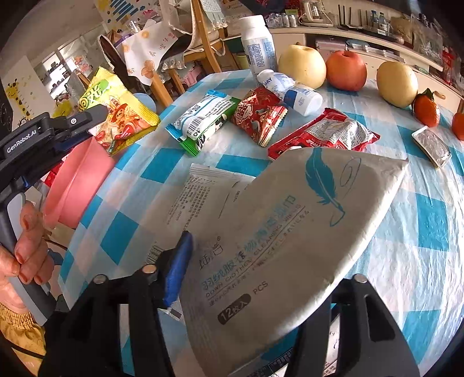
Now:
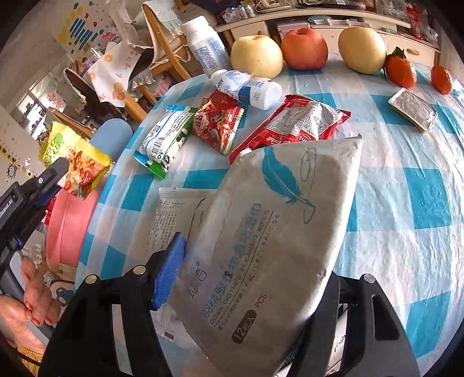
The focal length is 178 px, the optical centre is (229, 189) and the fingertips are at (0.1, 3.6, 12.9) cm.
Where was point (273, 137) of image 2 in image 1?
[312, 140]
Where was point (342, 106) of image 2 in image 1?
[372, 129]
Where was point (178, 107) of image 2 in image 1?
[219, 94]
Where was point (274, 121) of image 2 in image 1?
[314, 127]
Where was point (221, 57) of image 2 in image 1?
[270, 58]
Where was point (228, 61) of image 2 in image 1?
[275, 64]
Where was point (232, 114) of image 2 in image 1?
[276, 111]
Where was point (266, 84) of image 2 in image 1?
[311, 93]
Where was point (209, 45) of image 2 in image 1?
[262, 44]
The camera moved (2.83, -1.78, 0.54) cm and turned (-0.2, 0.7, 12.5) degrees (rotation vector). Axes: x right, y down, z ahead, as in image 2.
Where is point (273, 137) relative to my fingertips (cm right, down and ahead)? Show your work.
Match in image 1: (312, 140)
Lens distortion: too large to triangulate
Depth: about 15.3 cm
Right of the camera: about 4.0 cm
Down from the camera: about -4.7 cm
Offset = (right, down, depth) - fingertips = (4.0, -4.7, 15.3) - (0.1, 3.6, 12.9) = (3.9, -8.3, 2.4) cm
Is that point where the fingertips would close? no
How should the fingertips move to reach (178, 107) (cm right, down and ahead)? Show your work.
Match in image 1: (219, 94)
Lens distortion: too large to triangulate
Depth: about 25.0 cm
Right of the camera: about -7.9 cm
Down from the camera: about -12.8 cm
Offset = (right, down, depth) - fingertips = (-7.9, -12.8, 25.0) - (0.1, 3.6, 12.9) = (-8.0, -16.4, 12.1) cm
Is that point where the fingertips would close? no
